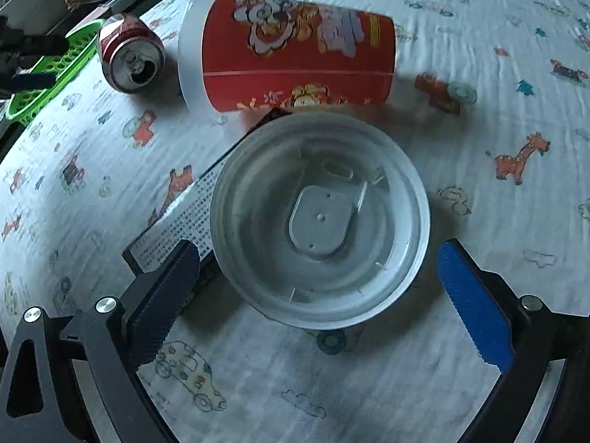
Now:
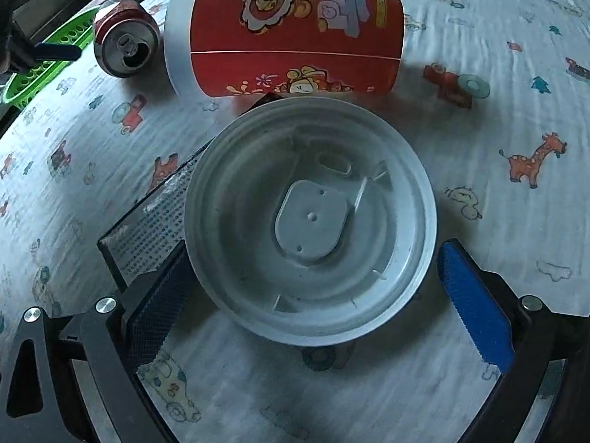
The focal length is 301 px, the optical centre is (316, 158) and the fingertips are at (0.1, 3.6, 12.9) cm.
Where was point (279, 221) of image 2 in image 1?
[292, 223]
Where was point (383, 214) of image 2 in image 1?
[382, 214]
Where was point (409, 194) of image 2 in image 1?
[405, 195]
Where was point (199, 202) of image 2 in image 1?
[220, 211]
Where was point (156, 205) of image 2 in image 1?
[178, 215]
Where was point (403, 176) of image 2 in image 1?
[399, 179]
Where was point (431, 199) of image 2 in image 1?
[424, 199]
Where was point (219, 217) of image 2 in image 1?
[238, 223]
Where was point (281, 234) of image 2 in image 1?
[294, 234]
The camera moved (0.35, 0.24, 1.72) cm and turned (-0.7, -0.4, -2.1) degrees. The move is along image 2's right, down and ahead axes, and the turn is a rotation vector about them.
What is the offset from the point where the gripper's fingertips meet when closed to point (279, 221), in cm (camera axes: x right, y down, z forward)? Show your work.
Same point in image 1: (292, 223)
Lens distortion: small
Corrected for the turn = (292, 223) rotated by (0.7, 0.4, 2.1) degrees = (292, 218)
Disparity in x = 292 − 279 = 13 px
Pixels from centre = 292 − 316 = -24 px
Depth = (focal length × move right − pixels from centre × move ahead) ÷ disparity = (301 × 0.35 − (-24) × 1.72) ÷ 13 = (105.35 − (-41.28)) ÷ 13 = 146.63 ÷ 13 = 11.3 cm
Right of the camera = (x − centre x) × depth ÷ focal length = (279 − 316) × 11.3 ÷ 301 = -1.4 cm
Down from the camera = (y − centre y) × depth ÷ focal length = (221 − 158) × 11.3 ÷ 301 = 2.4 cm
From the fingertips = (right, down, depth) − fingertips = (-1.4, 2.4, 11.3) − (0.1, 3.6, 12.9) = (-1.5, -1.2, -1.6) cm
If I closed now, would that point be between the fingertips? maybe
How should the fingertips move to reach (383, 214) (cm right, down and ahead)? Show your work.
Same point in image 1: (382, 214)
Lens distortion: small
Corrected for the turn = (382, 214) rotated by (0.7, 0.4, 2.1) degrees = (382, 213)
Disparity in x = 382 − 383 = -1 px, too small to triangulate
Depth by eye ≈ 12.1 cm
Right of the camera = (x − centre x) × depth ÷ focal length = (383 − 316) × 12.1 ÷ 301 = 2.7 cm
Down from the camera = (y − centre y) × depth ÷ focal length = (214 − 158) × 12.1 ÷ 301 = 2.3 cm
From the fingertips = (right, down, depth) − fingertips = (2.7, 2.3, 12.1) − (0.1, 3.6, 12.9) = (2.6, -1.3, -0.8) cm
If I closed now, would that point be between the fingertips? maybe
